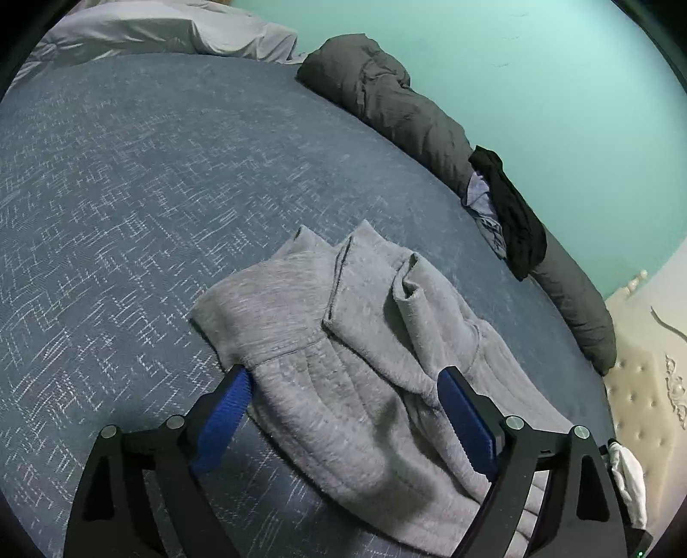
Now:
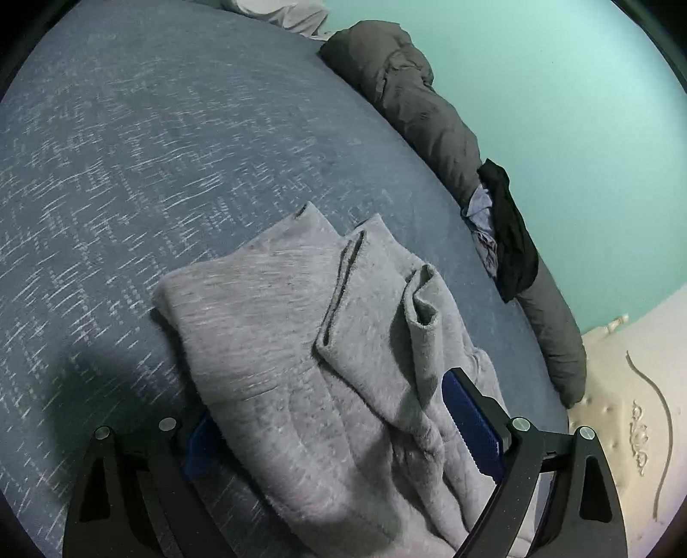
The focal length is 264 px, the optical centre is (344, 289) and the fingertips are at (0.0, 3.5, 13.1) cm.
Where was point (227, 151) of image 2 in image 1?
[235, 190]
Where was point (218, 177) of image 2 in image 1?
[233, 212]
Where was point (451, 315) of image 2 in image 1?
[441, 291]
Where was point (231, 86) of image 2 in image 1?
[225, 131]
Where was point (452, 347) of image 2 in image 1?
[447, 319]
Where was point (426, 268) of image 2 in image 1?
[413, 257]
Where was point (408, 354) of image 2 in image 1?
[402, 326]
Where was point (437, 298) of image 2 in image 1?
[423, 278]
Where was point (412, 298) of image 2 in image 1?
[402, 282]
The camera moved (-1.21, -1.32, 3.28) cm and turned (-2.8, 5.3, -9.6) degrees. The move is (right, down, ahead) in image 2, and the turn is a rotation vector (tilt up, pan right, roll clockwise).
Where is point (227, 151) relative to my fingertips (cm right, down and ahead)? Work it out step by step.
Match in image 1: (235, 190)
Lens distortion: too large to triangulate
Estimated depth ≈ 15.0 cm
Right of the camera ≈ -8.0 cm
Down from the camera ≈ -9.4 cm
Offset = (right, down, depth) − fingertips = (-8.0, -9.4, 15.0) − (0.0, 3.5, 13.1) = (-8.0, -12.9, 1.9) cm
Is that point where the fingertips would close? no
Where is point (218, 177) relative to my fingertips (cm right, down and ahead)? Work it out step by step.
Match in image 1: (233, 212)
Lens distortion: too large to triangulate
Estimated depth ≈ 13.6 cm
Right of the camera ≈ -7.6 cm
Down from the camera ≈ -6.7 cm
Offset = (right, down, depth) − fingertips = (-7.6, -6.7, 13.6) − (0.0, 3.5, 13.1) = (-7.6, -10.2, 0.5) cm
Is that point where the fingertips would close? no
